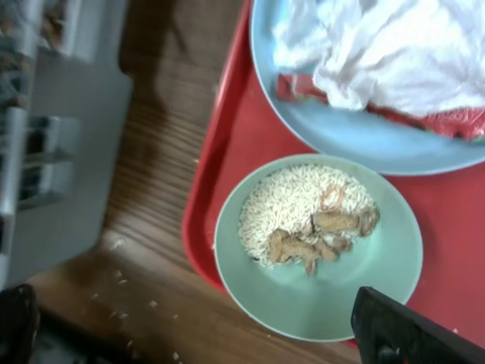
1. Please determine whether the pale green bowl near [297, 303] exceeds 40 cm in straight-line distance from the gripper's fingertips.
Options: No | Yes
No
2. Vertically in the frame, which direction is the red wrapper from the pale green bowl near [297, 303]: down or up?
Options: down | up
up
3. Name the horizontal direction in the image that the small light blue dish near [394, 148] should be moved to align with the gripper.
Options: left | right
left
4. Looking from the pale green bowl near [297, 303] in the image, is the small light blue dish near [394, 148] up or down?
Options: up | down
up
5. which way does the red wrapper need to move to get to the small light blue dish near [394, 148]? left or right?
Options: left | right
left
